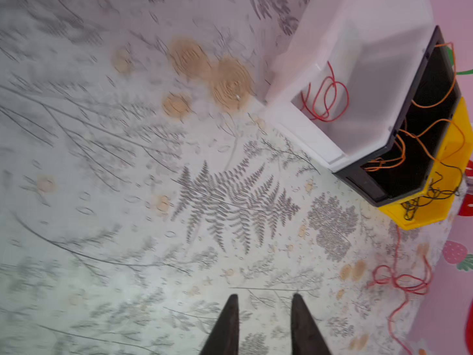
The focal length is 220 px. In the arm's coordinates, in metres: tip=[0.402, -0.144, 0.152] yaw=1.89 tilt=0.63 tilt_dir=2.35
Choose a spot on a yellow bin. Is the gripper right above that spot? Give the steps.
Yellow bin: at (429, 214)
Going straight down, the gripper lands at: (183, 211)
Offset right in the picture ≈ 0.392 m
Offset up in the picture ≈ -0.059 m
Picture right, in the arm's axes = (cos(yaw), sin(yaw)) = (cos(1.89), sin(1.89)) = (-0.314, 0.949)
Picture up, in the arm's axes = (-sin(yaw), cos(yaw)) = (-0.949, -0.314)
Move = offset right · picture right + offset up · picture up = 0.392 · (-0.314, 0.949) + (-0.059) · (-0.949, -0.314) = (-0.067, 0.391) m
New position = tip + move = (0.402, -0.144) + (-0.067, 0.391) = (0.335, 0.247) m
Distance to move = √((-0.067)² + 0.391²) = 0.397 m
Lined up (within 0.02 m)? 0.397 ≥ 0.02, so no
